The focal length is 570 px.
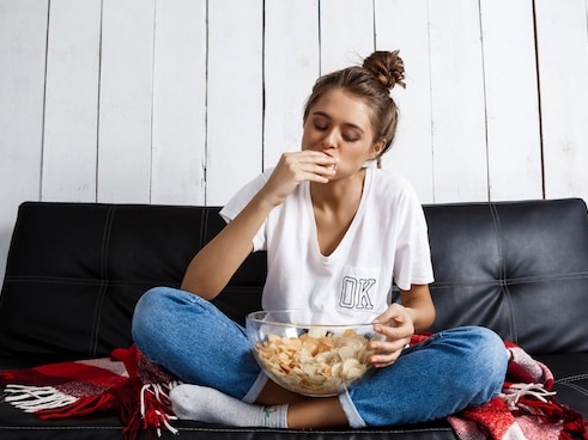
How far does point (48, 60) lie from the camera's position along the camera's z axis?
6.70ft

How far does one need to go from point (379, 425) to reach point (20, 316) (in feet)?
3.55

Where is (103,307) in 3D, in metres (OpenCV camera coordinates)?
(-0.54, 0.25, 1.65)

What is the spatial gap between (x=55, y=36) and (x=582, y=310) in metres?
1.94

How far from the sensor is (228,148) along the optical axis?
6.59ft

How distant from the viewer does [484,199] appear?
2015 mm

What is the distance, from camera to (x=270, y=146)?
2.00 metres

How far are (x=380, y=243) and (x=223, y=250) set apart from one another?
0.39m

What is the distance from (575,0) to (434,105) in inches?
25.9

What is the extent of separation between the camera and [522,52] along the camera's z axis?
2030 mm

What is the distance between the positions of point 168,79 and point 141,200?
433 mm

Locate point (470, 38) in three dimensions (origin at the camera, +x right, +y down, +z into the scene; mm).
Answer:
(632, -651, 2031)

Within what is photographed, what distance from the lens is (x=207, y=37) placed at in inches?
79.6

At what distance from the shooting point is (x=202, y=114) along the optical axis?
6.61 feet

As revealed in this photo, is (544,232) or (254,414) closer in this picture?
(254,414)

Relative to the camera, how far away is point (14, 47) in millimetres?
2050

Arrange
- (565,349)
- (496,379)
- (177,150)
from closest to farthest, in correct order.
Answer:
(496,379), (565,349), (177,150)

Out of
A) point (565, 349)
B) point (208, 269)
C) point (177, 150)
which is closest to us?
point (208, 269)

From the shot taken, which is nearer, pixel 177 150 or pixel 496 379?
pixel 496 379

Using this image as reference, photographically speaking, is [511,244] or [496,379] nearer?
[496,379]

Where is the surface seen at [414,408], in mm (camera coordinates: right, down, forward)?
(220, 342, 1040)

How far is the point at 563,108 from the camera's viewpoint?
2.03 meters

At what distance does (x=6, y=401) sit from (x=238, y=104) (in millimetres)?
1203
